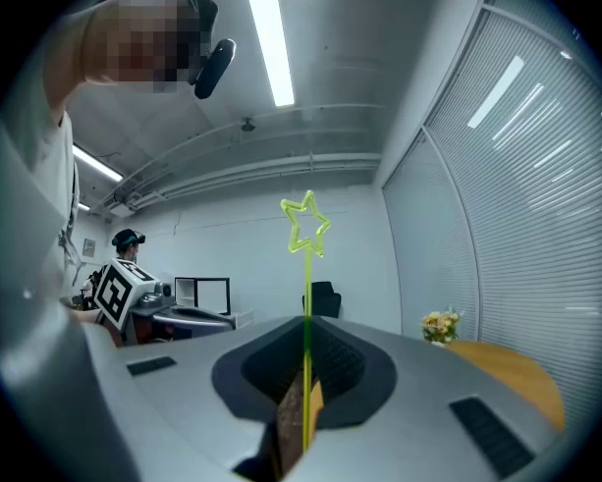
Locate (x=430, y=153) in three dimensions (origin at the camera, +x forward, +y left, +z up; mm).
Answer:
(899, -1089, 746)

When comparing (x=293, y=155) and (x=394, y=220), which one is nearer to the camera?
(x=394, y=220)

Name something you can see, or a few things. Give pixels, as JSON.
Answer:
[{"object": "star stick", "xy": [307, 278]}]

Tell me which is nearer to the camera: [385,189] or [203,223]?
[385,189]

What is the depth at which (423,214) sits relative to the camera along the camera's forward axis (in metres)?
1.144

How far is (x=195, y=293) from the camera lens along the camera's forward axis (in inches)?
56.64

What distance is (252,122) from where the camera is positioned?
1.418 meters

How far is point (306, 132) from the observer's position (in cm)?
193.3

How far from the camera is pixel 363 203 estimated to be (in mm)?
2187

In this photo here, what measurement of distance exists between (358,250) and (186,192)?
10.131ft

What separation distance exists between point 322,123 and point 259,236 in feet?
6.713

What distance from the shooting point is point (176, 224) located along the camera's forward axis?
8.512 feet

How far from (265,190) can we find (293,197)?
0.518 m

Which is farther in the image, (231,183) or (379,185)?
(231,183)

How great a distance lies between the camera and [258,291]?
2.077 metres

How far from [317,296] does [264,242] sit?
3.647ft

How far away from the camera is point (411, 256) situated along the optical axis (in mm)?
1376

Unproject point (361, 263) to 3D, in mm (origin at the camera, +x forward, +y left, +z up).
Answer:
(1967, -850, -316)
